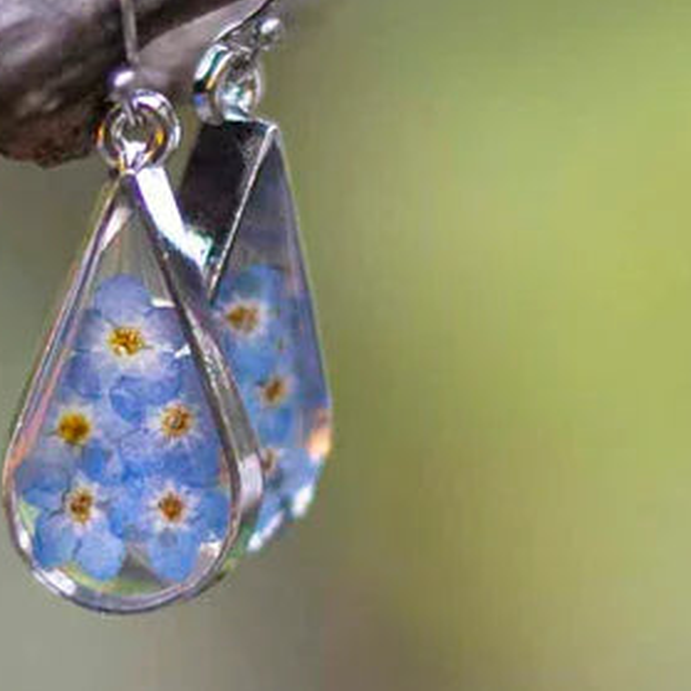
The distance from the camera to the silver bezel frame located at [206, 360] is 15.1 centimeters.
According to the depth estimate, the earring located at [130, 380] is 15.2 centimeters from the camera.
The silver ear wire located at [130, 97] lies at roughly 14.3 centimeters from the camera.
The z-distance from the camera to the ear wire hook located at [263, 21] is 15.5 centimeters.
